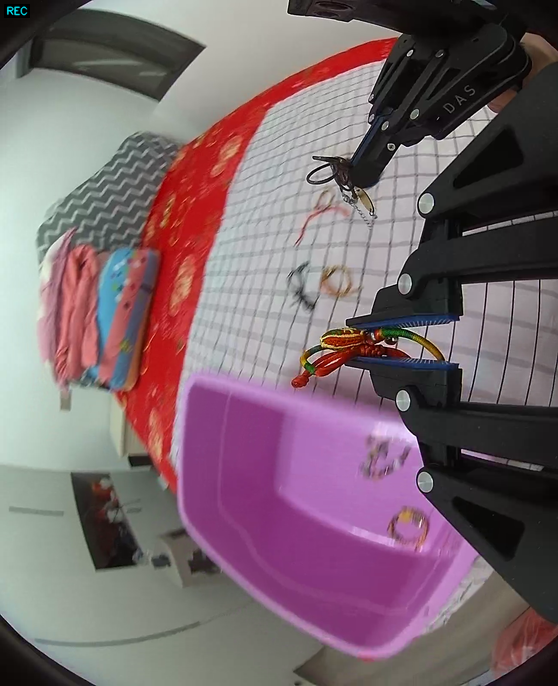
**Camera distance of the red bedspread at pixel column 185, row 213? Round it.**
around 101 cm

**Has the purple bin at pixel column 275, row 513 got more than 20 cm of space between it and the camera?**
yes

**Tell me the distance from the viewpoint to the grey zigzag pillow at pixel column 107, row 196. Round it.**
around 121 cm

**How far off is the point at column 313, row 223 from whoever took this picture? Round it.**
around 48 cm

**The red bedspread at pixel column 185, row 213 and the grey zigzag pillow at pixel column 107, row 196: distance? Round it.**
around 82 cm

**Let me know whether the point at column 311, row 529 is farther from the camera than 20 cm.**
yes

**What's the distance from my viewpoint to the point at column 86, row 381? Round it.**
around 140 cm

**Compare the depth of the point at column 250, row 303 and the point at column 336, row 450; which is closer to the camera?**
the point at column 336, row 450

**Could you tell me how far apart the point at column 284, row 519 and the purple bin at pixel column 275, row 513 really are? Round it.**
around 2 cm

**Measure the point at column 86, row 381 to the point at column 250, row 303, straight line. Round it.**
around 157 cm

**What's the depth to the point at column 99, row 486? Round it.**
around 156 cm

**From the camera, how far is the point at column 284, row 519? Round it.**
around 36 cm

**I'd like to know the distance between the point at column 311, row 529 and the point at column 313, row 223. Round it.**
around 55 cm

